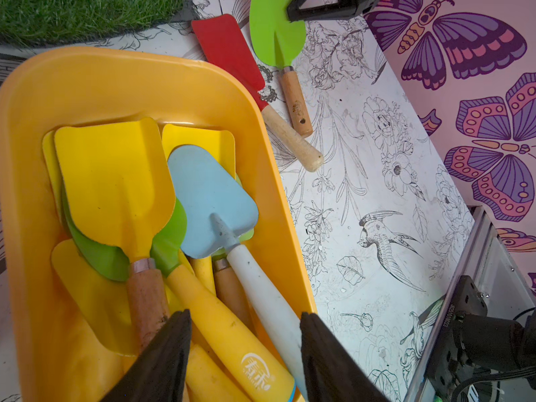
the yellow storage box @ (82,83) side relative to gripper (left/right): Left
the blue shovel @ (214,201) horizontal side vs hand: Left
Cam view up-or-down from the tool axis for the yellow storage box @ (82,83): Up
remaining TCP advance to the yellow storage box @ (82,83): 103 mm
